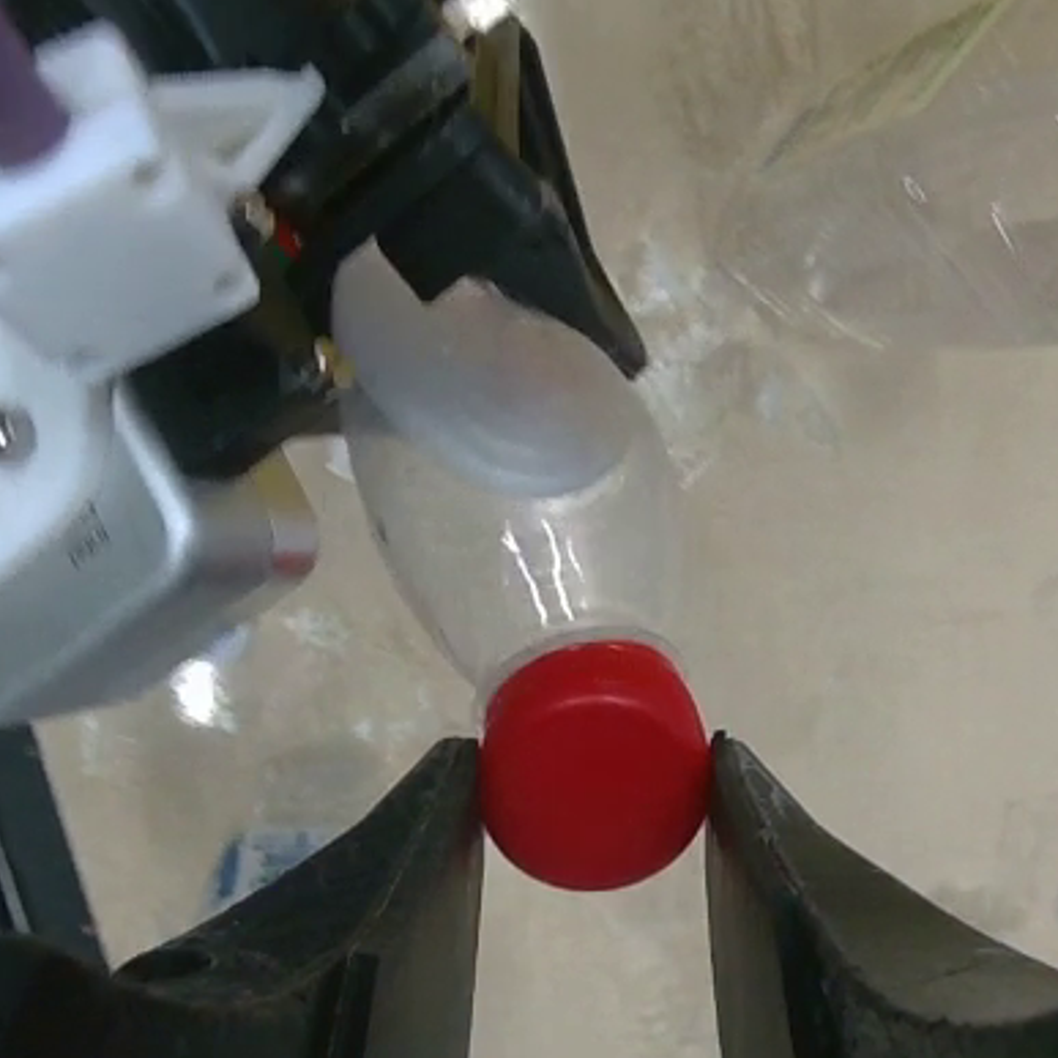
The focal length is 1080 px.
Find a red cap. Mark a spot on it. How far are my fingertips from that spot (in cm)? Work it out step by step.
Where the fingertips would meet: pixel (596, 753), depth ≈ 14.9 cm
Red cap: pixel (594, 736), depth ≈ 13.3 cm
Ahead = object depth - fingertip depth = 13.3 - 14.9 = -1.6 cm
Right of the fingertips ≈ 0.0 cm
Down from the fingertips ≈ -0.4 cm
Straight-line distance = √(ahead² + right² + down²) = √((-1.6)² + 0.0² + (-0.4)²) = 1.6 cm
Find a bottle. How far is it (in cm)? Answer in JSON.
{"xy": [1012, 170], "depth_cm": 25.3}
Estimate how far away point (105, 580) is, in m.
0.108
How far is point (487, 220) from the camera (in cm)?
14.5
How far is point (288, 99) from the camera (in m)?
0.132
